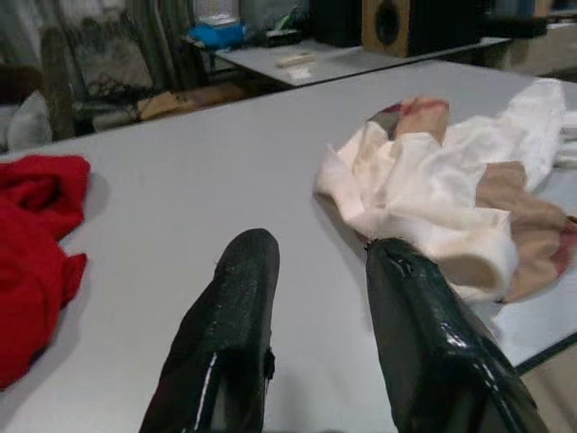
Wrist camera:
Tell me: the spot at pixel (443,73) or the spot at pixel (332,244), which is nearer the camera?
the spot at pixel (332,244)
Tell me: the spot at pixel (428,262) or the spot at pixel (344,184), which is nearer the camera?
the spot at pixel (428,262)
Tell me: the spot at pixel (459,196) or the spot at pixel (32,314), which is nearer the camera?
the spot at pixel (32,314)
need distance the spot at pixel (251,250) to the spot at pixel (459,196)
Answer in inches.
approx. 11 inches
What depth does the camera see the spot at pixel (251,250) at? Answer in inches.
approx. 3 inches
